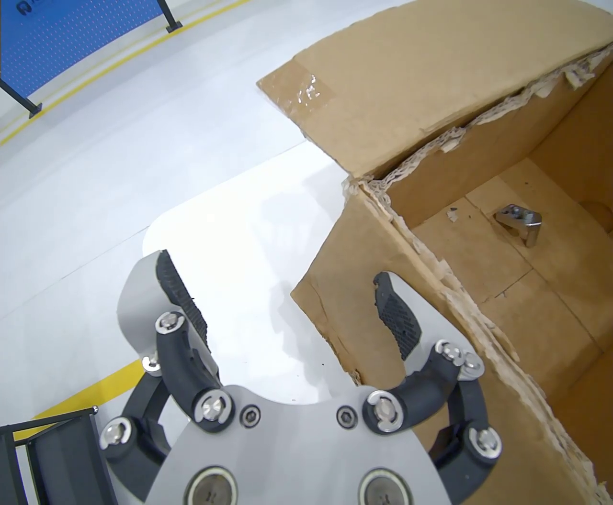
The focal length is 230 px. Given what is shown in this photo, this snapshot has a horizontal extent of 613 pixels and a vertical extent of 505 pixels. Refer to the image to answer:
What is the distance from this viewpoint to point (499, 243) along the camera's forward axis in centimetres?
25.4

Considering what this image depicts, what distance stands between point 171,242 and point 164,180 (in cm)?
113.7

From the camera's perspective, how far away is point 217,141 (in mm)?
1261

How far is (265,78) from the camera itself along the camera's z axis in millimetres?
167

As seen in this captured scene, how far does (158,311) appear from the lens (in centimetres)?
8.5

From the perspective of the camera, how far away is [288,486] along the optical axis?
1.80 inches

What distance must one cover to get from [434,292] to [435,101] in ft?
0.365

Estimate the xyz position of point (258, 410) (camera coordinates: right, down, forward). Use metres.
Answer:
(-0.010, 0.040, 0.059)

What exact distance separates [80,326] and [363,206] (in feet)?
4.562

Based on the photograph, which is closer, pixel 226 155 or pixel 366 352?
pixel 366 352

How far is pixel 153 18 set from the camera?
176.2 cm

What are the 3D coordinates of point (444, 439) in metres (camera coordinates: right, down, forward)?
(0.046, 0.057, 0.068)

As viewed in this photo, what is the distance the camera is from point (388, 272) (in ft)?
0.380

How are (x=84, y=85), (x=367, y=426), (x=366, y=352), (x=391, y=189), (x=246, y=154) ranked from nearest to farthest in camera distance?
(x=367, y=426) → (x=391, y=189) → (x=366, y=352) → (x=246, y=154) → (x=84, y=85)

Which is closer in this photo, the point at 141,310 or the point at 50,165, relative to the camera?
the point at 141,310

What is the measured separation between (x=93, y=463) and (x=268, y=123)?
1708 mm

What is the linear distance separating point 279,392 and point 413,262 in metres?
0.199

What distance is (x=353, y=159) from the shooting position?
12.4 cm

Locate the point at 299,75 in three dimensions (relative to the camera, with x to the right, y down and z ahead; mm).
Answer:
(2, -128, 156)

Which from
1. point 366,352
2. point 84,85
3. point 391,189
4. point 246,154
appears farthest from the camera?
point 84,85

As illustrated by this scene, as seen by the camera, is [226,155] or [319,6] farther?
[319,6]

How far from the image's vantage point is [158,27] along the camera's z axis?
1806mm

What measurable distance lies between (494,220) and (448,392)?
0.285 metres
